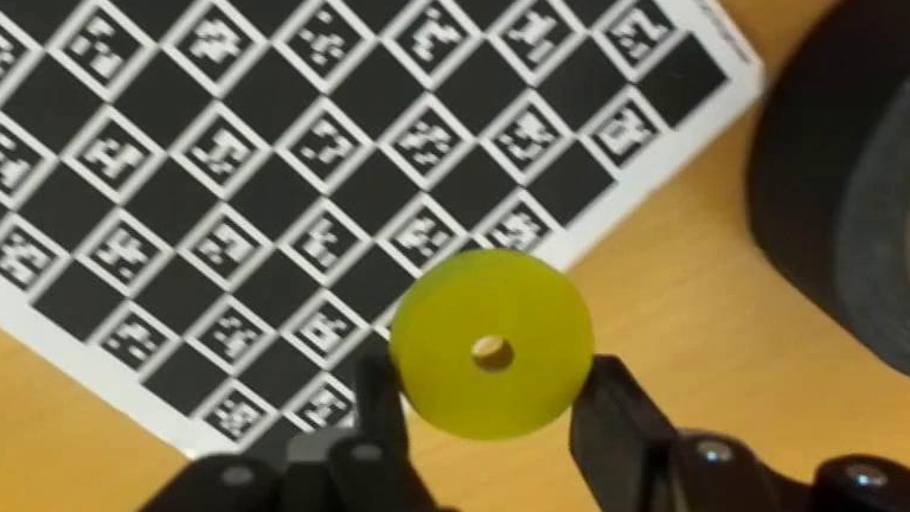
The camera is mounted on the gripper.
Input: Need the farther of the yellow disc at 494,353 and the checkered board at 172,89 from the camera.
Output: the checkered board
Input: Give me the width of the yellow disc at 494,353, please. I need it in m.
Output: about 0.037 m
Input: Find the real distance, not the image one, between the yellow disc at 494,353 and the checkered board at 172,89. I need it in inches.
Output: about 4.5 in
